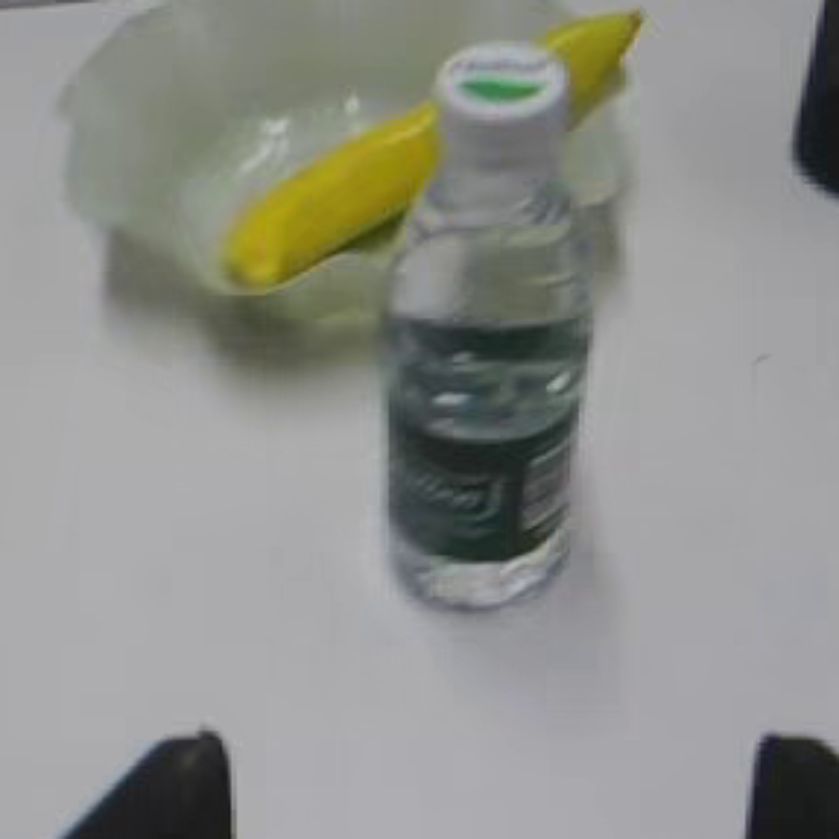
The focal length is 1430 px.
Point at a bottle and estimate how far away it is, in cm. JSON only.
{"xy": [489, 293], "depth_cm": 35.6}
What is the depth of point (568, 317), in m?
0.36
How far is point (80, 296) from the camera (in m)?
0.54
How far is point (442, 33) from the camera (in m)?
0.61
